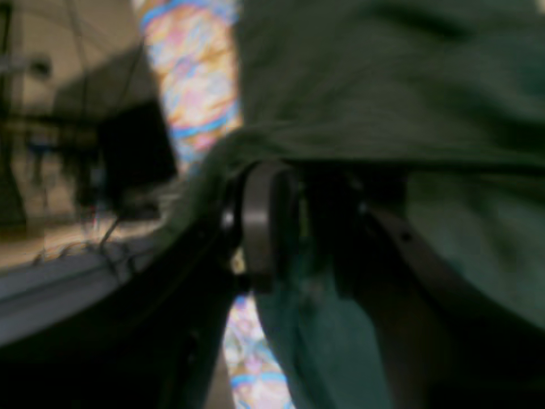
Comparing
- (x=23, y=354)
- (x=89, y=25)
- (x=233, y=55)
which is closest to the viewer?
(x=23, y=354)

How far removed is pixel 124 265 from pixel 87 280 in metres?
0.02

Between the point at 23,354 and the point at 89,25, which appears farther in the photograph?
the point at 89,25

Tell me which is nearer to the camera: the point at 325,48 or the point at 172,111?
the point at 325,48

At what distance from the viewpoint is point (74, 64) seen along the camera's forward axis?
1.10 m

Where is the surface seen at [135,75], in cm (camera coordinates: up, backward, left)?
(39.4, -99.0, 41.4)

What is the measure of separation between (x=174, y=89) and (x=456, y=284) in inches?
7.77

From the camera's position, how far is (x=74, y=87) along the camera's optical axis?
3.654 ft

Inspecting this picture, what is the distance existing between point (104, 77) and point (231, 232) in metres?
1.17

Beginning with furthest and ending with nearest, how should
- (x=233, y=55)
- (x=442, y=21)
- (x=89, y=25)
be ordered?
(x=89, y=25)
(x=233, y=55)
(x=442, y=21)

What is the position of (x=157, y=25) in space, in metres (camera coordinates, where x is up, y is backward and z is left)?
(0.114, -0.205, 0.073)

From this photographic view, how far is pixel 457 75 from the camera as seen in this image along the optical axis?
125 mm

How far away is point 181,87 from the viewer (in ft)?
0.66

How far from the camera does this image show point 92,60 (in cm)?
106.8

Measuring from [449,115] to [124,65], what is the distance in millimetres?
1108

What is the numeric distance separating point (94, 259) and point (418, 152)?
0.654 ft

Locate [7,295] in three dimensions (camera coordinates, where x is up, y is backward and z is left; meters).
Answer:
(-0.046, -0.169, 0.134)

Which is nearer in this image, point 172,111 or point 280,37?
point 280,37

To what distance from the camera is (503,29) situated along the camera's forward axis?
13.0 centimetres

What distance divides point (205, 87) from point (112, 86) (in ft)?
3.32

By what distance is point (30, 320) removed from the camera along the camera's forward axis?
0.17m

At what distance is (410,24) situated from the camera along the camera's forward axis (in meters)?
0.13

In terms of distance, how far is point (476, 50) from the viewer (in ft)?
0.42
